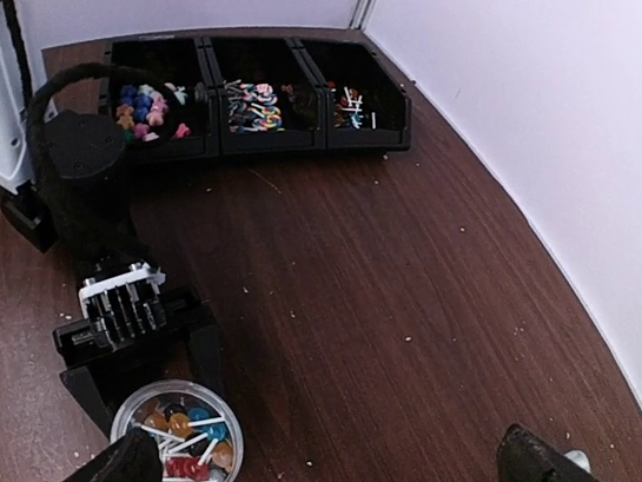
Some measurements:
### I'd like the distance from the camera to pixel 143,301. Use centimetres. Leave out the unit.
18.9

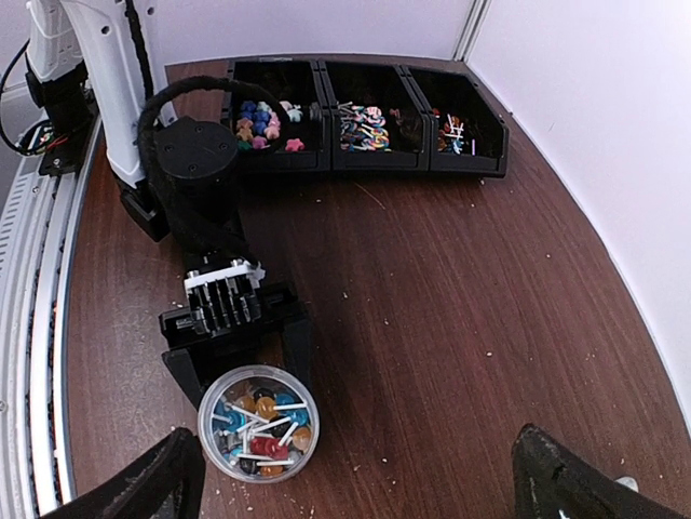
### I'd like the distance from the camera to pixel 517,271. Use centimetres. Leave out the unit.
41.2

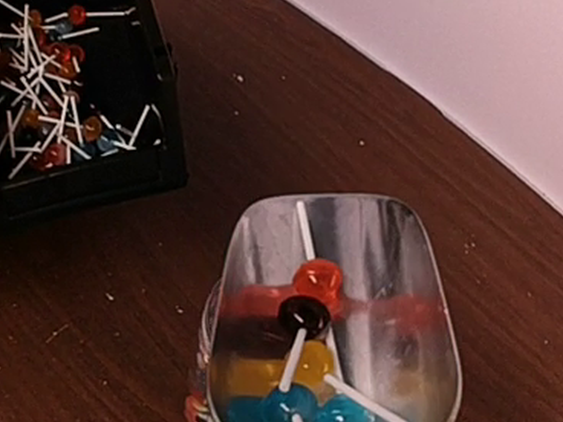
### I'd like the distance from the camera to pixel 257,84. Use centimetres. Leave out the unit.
51.4

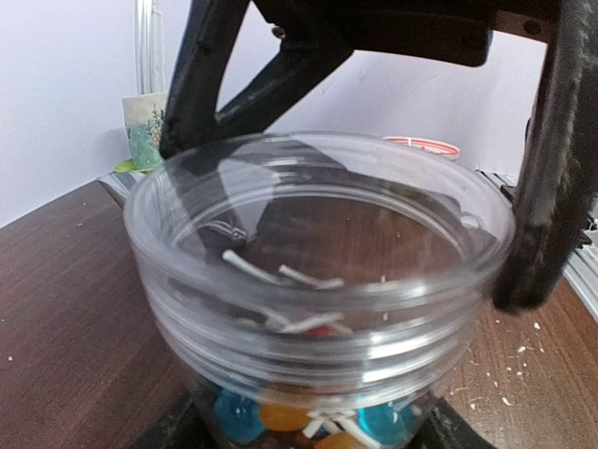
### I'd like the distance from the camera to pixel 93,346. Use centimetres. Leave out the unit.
16.0

